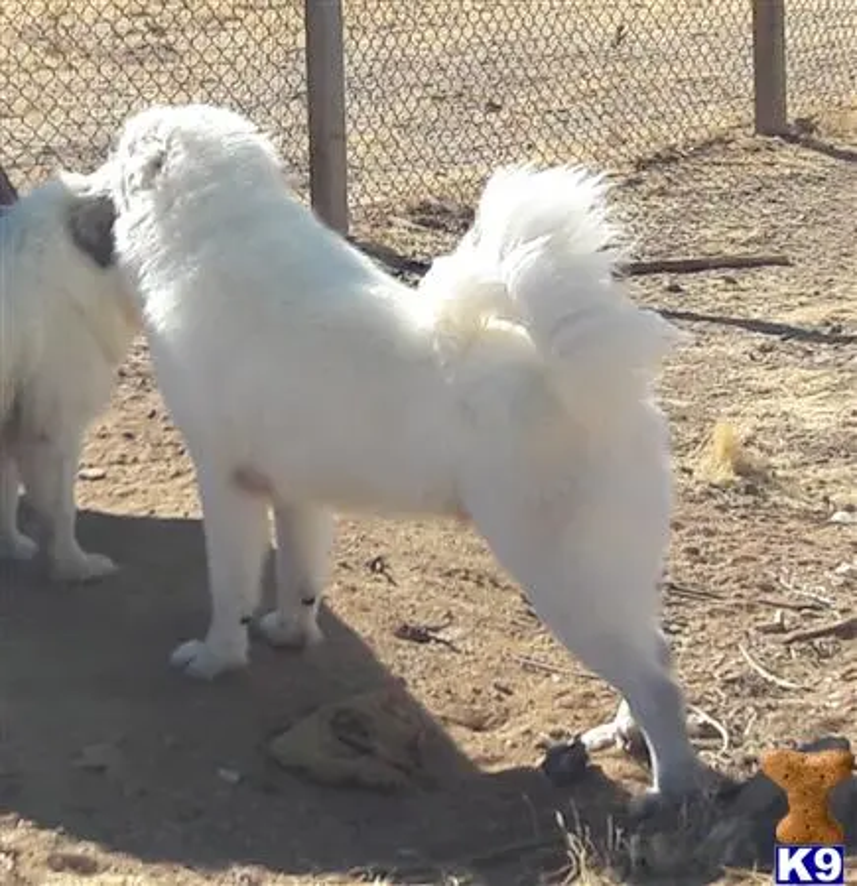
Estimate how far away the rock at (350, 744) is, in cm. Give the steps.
Endpoints: (268, 744), (422, 759)
Actual size ≈ 36.3 cm
Size in pixels = √((422 - 268)² + (759 - 744)²) = 155 px
Focal length ≈ 2010 px
Distance = focal length × actual size / size in pixels = 2010 × 36.3 / 155 = 470.7 cm
